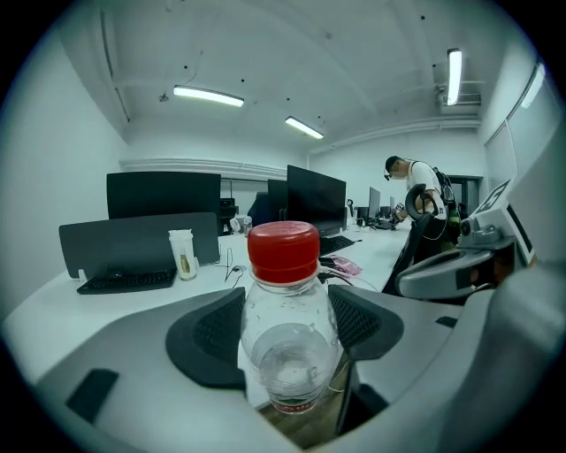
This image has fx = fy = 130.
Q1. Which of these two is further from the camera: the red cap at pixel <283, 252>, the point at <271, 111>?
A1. point at <271, 111>

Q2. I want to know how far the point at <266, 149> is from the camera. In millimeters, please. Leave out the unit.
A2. 3496

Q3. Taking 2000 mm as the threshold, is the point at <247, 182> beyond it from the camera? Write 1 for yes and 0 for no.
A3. 1

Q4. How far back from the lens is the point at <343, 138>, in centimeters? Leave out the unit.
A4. 339.8

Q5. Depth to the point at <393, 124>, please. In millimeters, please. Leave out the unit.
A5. 2300

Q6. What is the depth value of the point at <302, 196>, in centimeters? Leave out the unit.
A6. 68.1

